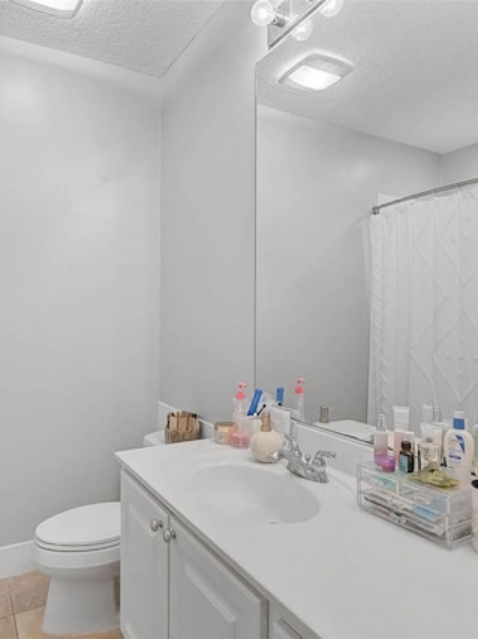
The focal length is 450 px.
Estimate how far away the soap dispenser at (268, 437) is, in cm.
150.8
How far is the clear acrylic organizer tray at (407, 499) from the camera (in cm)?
100.0
